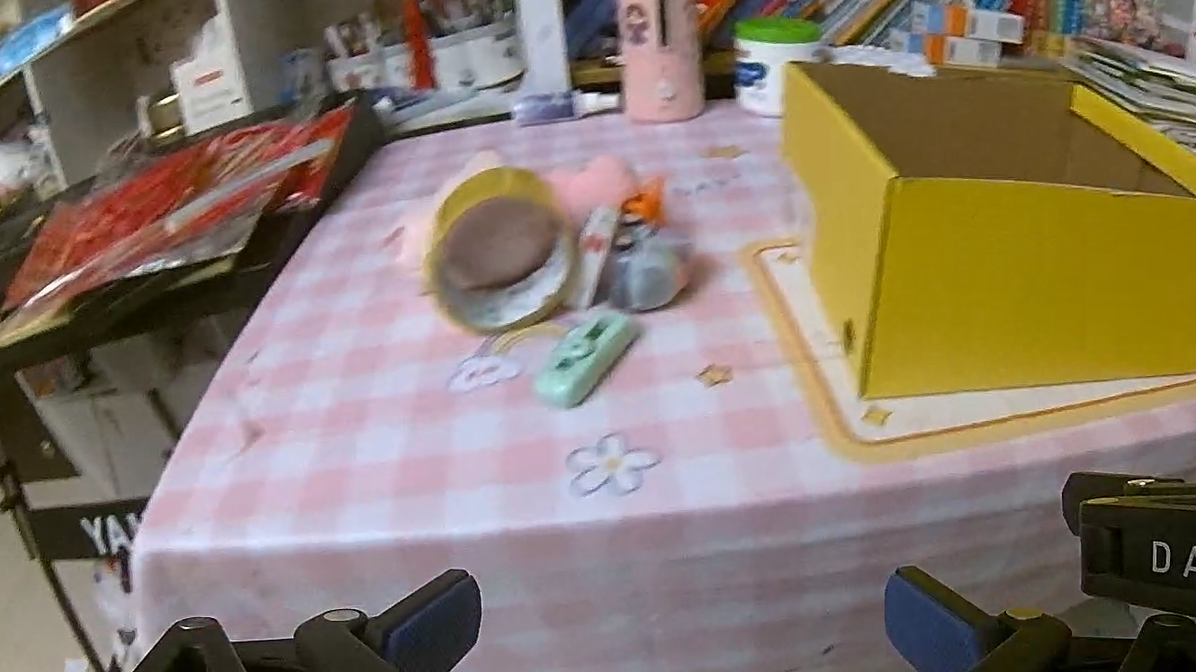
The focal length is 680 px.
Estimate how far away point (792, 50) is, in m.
0.62
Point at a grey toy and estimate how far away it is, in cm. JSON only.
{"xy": [643, 273], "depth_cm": 37.3}
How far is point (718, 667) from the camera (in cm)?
37.0
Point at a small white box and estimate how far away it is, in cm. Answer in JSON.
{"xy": [595, 243], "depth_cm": 36.9}
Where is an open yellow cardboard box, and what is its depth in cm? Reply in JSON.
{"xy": [1042, 279], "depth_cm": 28.4}
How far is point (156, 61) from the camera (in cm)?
77.8
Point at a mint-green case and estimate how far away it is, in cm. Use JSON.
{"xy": [587, 359], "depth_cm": 34.1}
